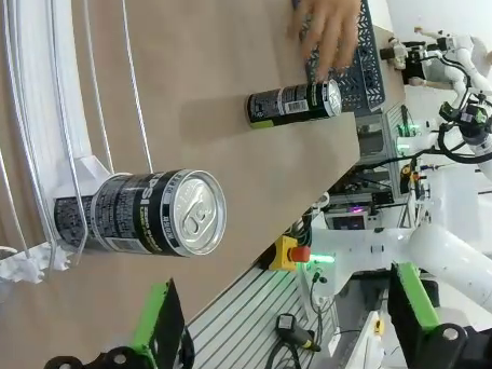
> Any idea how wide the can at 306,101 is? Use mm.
52 millimetres
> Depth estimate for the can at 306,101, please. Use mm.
554 millimetres
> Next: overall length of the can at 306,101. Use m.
0.144 metres
